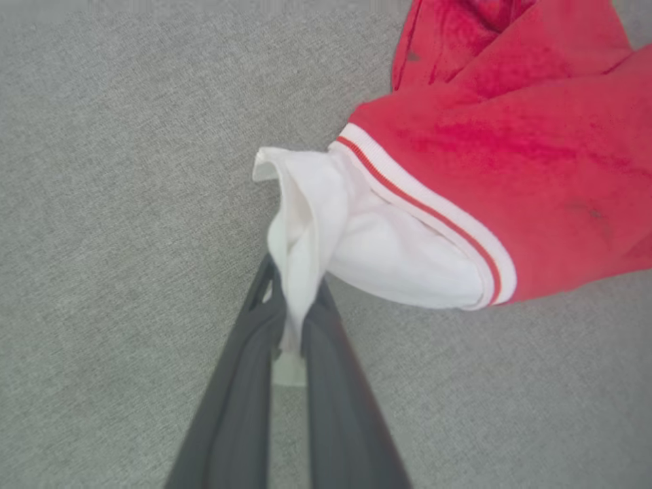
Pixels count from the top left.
What's the z-distance of pixel x=436, y=376 from the camera? (Unit: centimeters) Reply in plain English.
Answer:
Looks like 18 cm.
What's the z-distance of pixel x=133, y=348 from the camera? (Unit: centimeters) Reply in plain English.
Answer:
Looks like 16 cm.
What's the z-distance of pixel x=178, y=222 from the camera? (Unit: centimeters) Reply in plain English.
Answer:
Looks like 17 cm.
What's the z-distance of pixel x=115, y=20 from the camera? (Unit: centimeters) Reply in plain English.
Answer:
Looks like 19 cm.
What's the z-distance of pixel x=401, y=111 from the camera? (Unit: centimeters) Reply in plain English.
Answer:
Looks like 18 cm.
What's the z-distance of pixel x=154, y=372 from the camera? (Unit: centimeters) Reply in plain English.
Answer:
Looks like 16 cm.
How far away from the viewer does pixel x=553, y=367 sit? (Unit: centimeters) Reply in plain English.
Answer:
Roughly 19 cm from the viewpoint.
